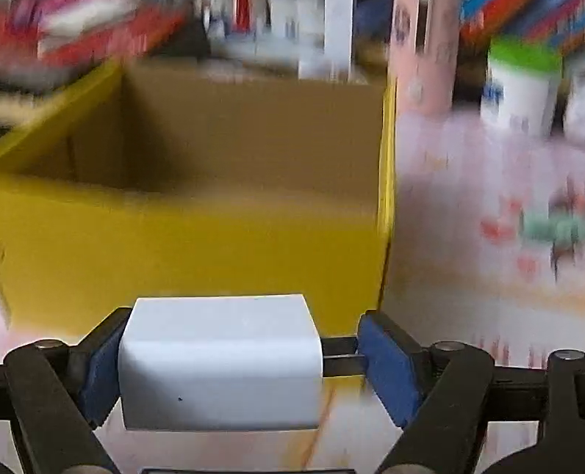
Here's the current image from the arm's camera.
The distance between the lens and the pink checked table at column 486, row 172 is five hundred thirty-five millimetres.
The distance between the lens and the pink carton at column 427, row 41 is five hundred eighty-four millimetres.
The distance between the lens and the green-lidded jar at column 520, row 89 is five hundred sixty-four millimetres.
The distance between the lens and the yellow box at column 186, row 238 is two hundred sixty-three millimetres.
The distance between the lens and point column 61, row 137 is three hundred sixty-seven millimetres.
